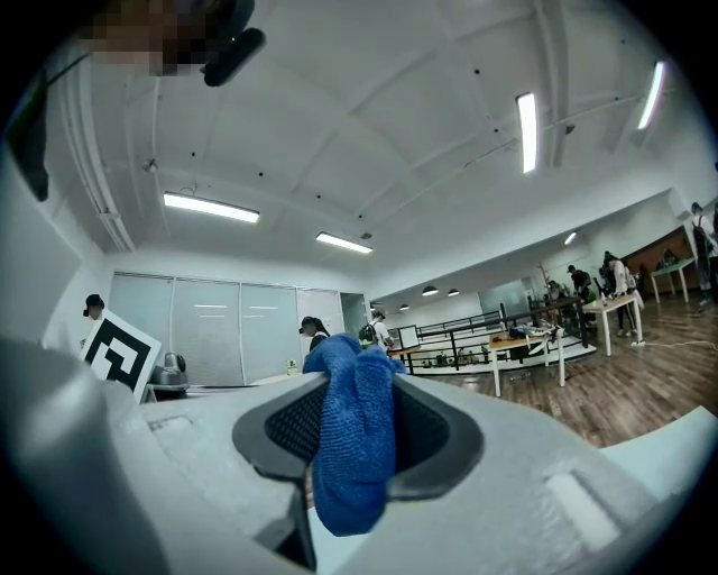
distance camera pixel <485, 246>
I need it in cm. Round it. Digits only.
293

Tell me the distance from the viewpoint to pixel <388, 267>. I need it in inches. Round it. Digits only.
181

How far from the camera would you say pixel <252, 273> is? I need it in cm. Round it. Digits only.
285

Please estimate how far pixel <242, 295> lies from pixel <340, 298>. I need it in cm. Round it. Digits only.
246

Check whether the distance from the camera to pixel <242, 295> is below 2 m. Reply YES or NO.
NO

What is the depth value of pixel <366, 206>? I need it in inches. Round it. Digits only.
131

